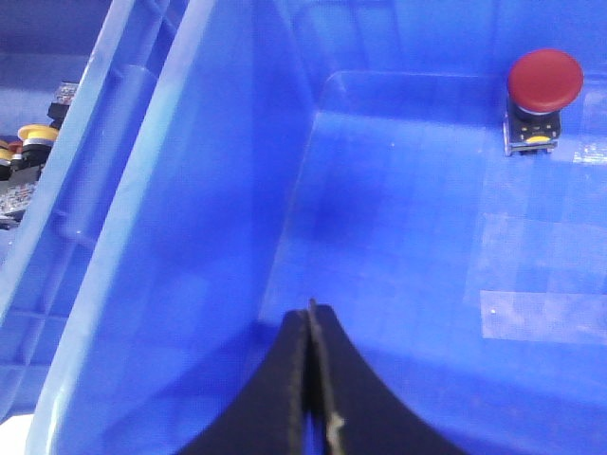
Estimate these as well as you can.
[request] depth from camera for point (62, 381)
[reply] 196 mm
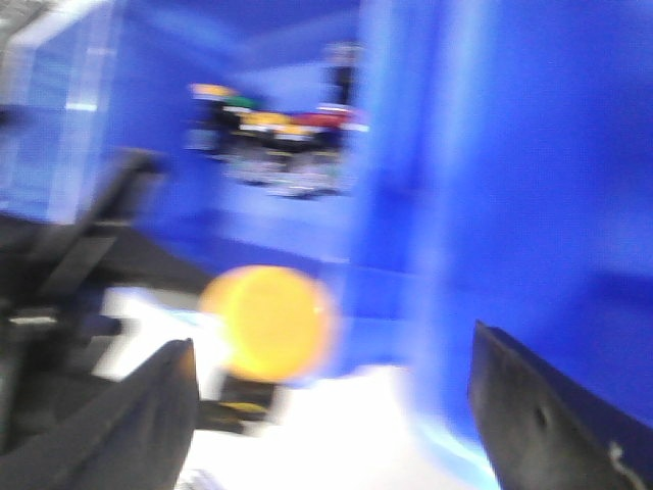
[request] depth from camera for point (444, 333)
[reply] 208 mm
